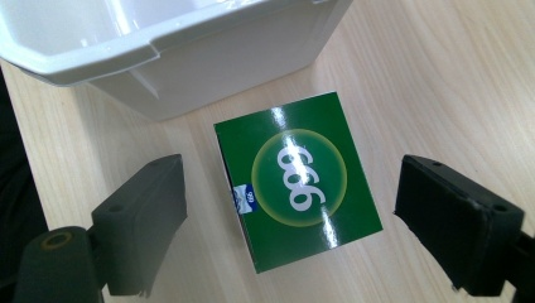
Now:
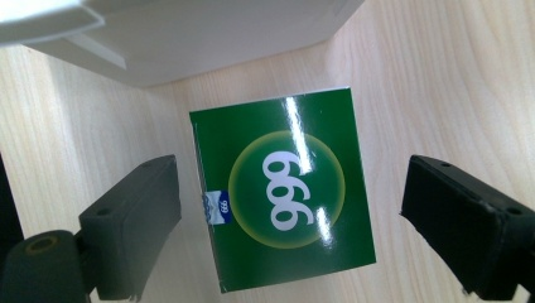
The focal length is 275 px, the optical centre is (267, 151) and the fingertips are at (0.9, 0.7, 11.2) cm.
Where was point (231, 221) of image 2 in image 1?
[257, 208]
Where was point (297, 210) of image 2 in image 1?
[310, 192]
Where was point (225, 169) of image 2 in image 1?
[247, 166]
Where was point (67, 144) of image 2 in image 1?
[97, 179]
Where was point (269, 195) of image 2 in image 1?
[286, 182]
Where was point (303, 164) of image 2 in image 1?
[310, 155]
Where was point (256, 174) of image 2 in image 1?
[273, 167]
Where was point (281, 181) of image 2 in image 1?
[294, 170]
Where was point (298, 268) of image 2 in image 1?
[317, 243]
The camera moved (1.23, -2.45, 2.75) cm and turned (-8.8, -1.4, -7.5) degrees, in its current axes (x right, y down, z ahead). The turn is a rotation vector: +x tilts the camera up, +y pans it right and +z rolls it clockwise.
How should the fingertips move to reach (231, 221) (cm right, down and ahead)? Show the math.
In image 1: (257, 208)
Lens distortion: small
Corrected for the turn = (257, 208) rotated by (8.8, 1.4, 7.5) degrees = (259, 164)
Shift in y = 164 - 221 = -57 px
Pixels from centre = 164 - 151 = 13 px
Depth = (focal length * move down - pixels from centre * move ahead) / shift = (275 * (-2.45) - 13 * 2.75) / (-57) = (-673.75 - 35.75) / (-57) = -709.5 / (-57) = 12.4 cm
Right of the camera = (x - centre x) * depth / focal length = (231 - 267) * 12.4 / 275 = -1.6 cm
Down from the camera = (y - centre y) * depth / focal length = (221 - 151) * 12.4 / 275 = 3.2 cm
From the fingertips = (right, down, depth) - fingertips = (-1.6, 3.2, 12.4) - (0.9, 0.7, 11.2) = (-2.5, 2.5, 1.2) cm
Would the fingertips close on that exact spot? no
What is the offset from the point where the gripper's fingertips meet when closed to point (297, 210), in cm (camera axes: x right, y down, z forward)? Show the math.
In image 1: (310, 192)
Lens distortion: small
Corrected for the turn = (310, 192) rotated by (8.8, 1.4, 7.5) degrees = (313, 155)
Shift in y = 155 - 210 = -55 px
Pixels from centre = 155 - 151 = 4 px
Depth = (focal length * move down - pixels from centre * move ahead) / shift = (275 * (-2.45) - 4 * 2.75) / (-55) = (-673.75 - 11) / (-55) = -684.75 / (-55) = 12.4 cm
Right of the camera = (x - centre x) * depth / focal length = (297 - 267) * 12.4 / 275 = 1.4 cm
Down from the camera = (y - centre y) * depth / focal length = (210 - 151) * 12.4 / 275 = 2.7 cm
From the fingertips = (right, down, depth) - fingertips = (1.4, 2.7, 12.4) - (0.9, 0.7, 11.2) = (0.5, 2.0, 1.2) cm
Would the fingertips close on that exact spot? no
